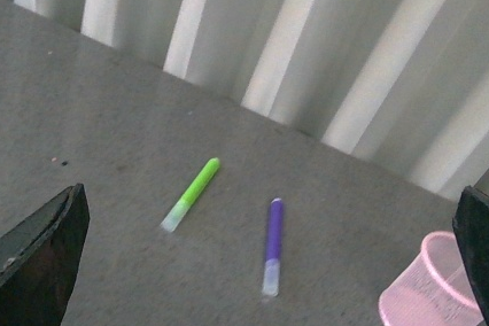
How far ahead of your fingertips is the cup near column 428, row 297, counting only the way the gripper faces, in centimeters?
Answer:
Estimated 20.4 cm.
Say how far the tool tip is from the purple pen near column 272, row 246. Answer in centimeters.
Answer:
About 42.8 cm.
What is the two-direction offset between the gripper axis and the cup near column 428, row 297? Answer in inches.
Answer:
Go 7.1 in right and 11.8 in down.
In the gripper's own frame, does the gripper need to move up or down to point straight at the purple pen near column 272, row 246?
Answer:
You'd move down.
